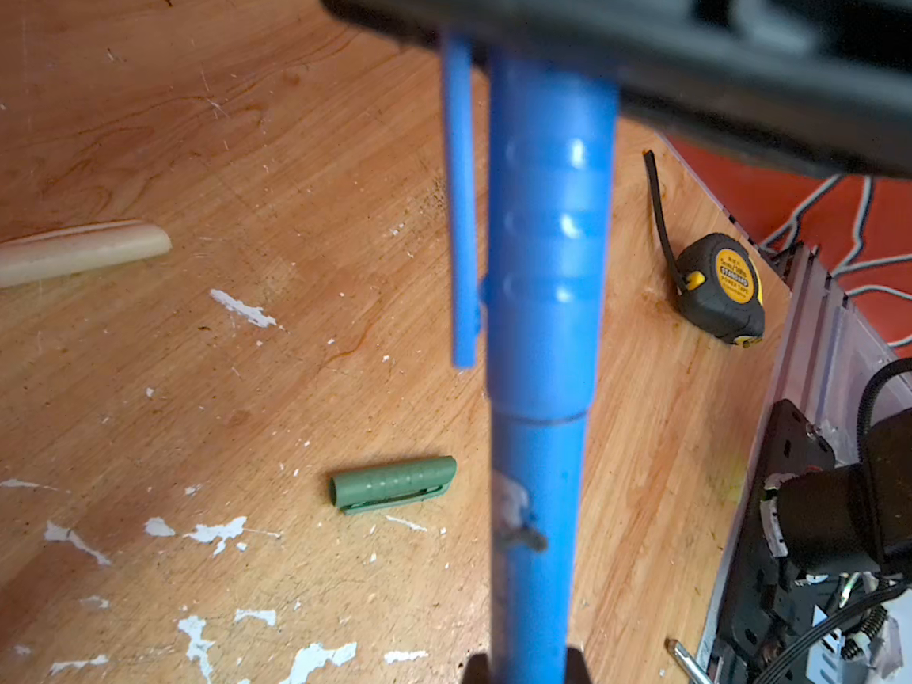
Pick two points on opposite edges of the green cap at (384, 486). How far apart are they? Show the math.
Actual size ≈ 5.6 cm
Edges: (332, 495), (455, 474)
Apparent size = √((455 − 332)² + (495 − 474)²) = 125 px
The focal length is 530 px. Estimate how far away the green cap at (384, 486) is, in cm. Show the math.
Depth = focal length × actual size ÷ apparent size = 530 × 5.6 ÷ 125 = 23.7 cm
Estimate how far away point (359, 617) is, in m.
0.222
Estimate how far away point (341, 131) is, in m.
0.299
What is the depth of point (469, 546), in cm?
25.7
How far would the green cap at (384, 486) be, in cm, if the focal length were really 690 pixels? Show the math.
Depth = focal length × actual size ÷ apparent size = 690 × 5.6 ÷ 125 = 30.9 cm
